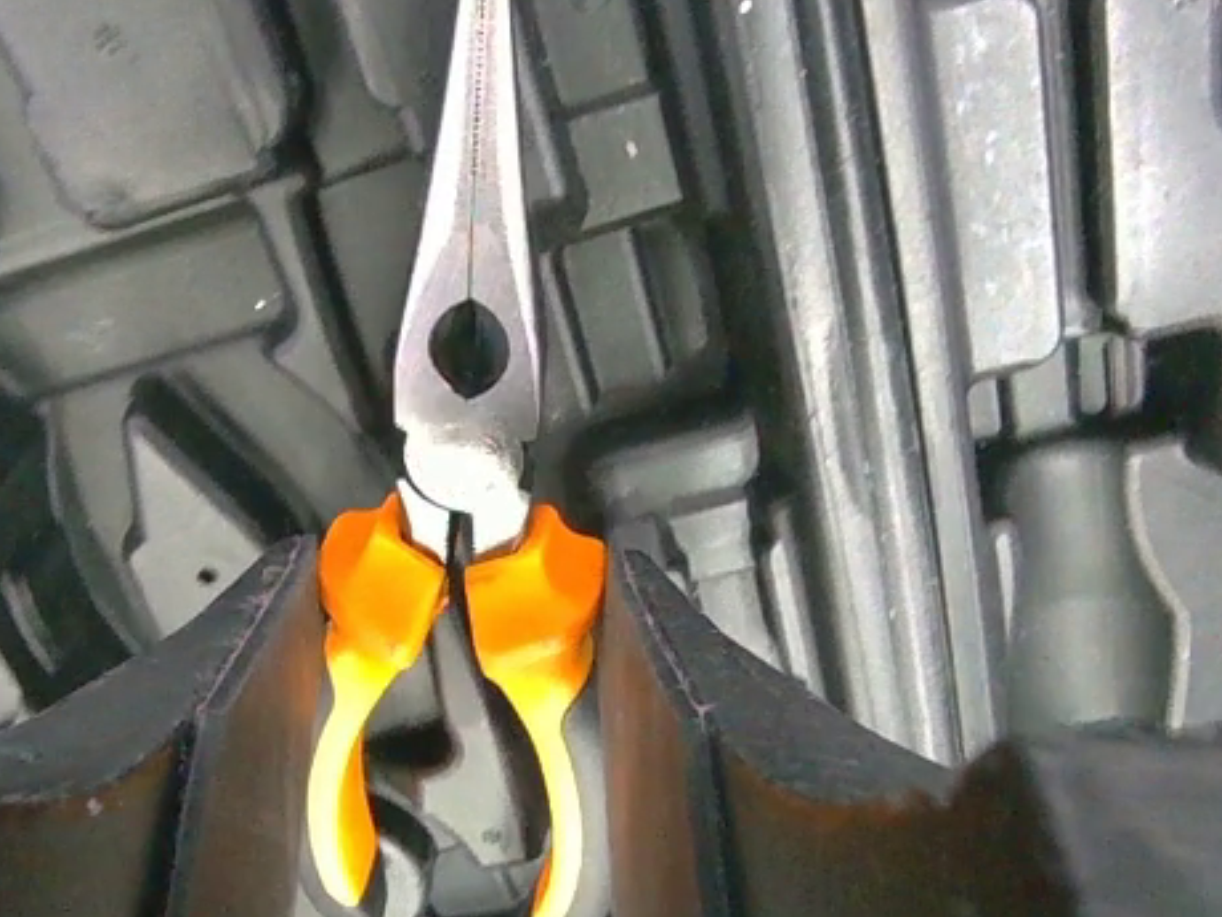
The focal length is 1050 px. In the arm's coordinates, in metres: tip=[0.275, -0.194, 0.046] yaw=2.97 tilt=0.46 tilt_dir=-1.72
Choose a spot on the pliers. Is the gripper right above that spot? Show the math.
Pliers: pixel (460, 511)
Going straight down, the gripper lands at: (450, 567)
Offset right in the image: about 0.001 m
Offset up in the image: about 0.011 m
Image right, in the arm's axes = (cos(yaw), sin(yaw)) = (cos(2.97), sin(2.97)) = (-0.985, 0.171)
Image up, in the arm's axes = (-sin(yaw), cos(yaw)) = (-0.171, -0.985)
Move = offset right * image right + offset up * image up = 0.001 * (-0.985, 0.171) + 0.011 * (-0.171, -0.985) = (-0.003, -0.011) m
Target = tip + move = (0.275, -0.194) + (-0.003, -0.011) = (0.272, -0.205) m
Distance to move = sqrt((-0.003)^2 + (-0.011)^2) = 0.011 m
Lined up (within 0.02 m)? 0.011 < 0.02, so yes
